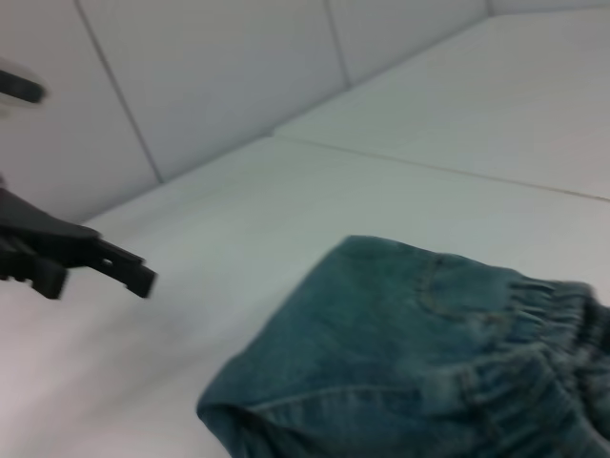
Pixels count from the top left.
Q1. Tell me how far into the scene the surface at (243, 286) sits, measured from the camera. Measure in mm. Roughly is fine.
A1. About 543 millimetres.

Q2. Tell me how far into the scene the surface at (138, 160) sits, measured from the camera. Measure in mm. Roughly is fine.
A2. About 871 millimetres.

Q3. Tell me how far into the scene the surface at (577, 201) sits, measured from the camera. Measure in mm. Roughly is fine.
A3. About 489 millimetres.

Q4. Tell me how far into the scene the surface at (315, 172) sits, measured from the camera. Measure in mm. Roughly is fine.
A4. About 741 millimetres.

Q5. Tell me how far into the scene the surface at (163, 367) sits, measured from the camera. Measure in mm. Roughly is fine.
A5. About 472 millimetres.

Q6. Tell me how far into the scene the surface at (172, 261) sits, measured from the camera. Measure in mm. Roughly is fine.
A6. About 638 millimetres.

Q7. The surface at (415, 159) — depth in mm? Roughly is fine.
A7. That's 673 millimetres.

